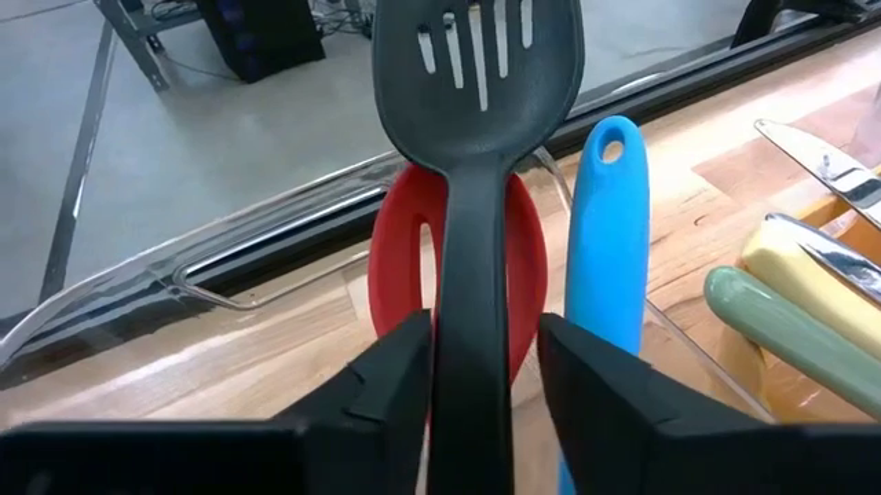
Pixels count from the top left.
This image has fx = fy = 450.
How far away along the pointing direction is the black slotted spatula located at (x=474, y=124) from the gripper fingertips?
4.6 cm

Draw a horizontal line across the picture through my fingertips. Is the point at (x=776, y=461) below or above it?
below

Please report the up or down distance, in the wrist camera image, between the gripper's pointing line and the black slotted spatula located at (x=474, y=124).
4.5 cm up

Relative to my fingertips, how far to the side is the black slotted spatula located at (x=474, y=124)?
0.1 cm left

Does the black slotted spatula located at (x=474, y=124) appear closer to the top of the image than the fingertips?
yes

